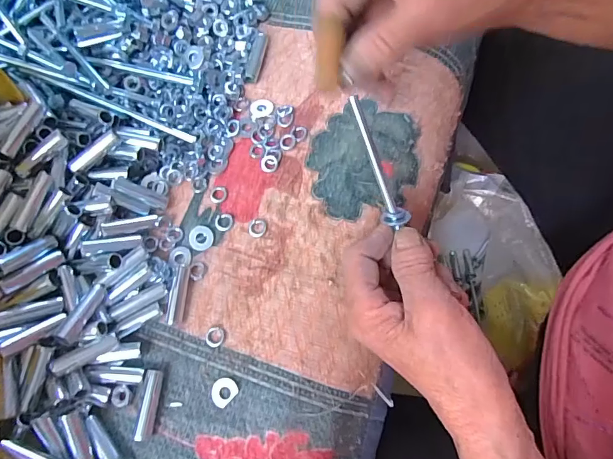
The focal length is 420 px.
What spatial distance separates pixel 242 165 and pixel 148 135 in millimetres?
78

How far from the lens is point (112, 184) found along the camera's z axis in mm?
298

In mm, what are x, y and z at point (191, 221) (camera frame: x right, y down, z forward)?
(-89, -7, 319)

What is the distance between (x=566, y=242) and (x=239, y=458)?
381 millimetres

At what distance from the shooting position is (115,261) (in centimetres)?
27.8

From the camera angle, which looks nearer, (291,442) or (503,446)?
(503,446)

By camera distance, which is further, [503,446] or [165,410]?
[165,410]

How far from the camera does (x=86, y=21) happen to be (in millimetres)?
322

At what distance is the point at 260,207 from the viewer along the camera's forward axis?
0.318m

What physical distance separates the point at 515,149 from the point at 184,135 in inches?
14.55

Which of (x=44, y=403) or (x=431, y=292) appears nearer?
(x=431, y=292)

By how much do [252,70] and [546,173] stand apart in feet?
1.110

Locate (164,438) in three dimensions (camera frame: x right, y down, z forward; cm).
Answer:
(-9.3, 13.7, 26.8)

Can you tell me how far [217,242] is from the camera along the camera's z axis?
0.313m

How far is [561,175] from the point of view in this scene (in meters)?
0.476

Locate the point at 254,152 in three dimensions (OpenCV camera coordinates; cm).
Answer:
(-4.2, -6.1, 33.3)

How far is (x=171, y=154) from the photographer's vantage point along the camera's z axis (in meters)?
0.324

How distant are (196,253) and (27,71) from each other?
7.46 inches

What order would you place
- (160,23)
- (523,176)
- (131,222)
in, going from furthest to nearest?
(523,176) > (160,23) > (131,222)

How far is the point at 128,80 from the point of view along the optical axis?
0.325 meters

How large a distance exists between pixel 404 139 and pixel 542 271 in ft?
1.120

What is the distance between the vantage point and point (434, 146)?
1.133ft

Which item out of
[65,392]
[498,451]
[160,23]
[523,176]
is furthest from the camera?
[523,176]
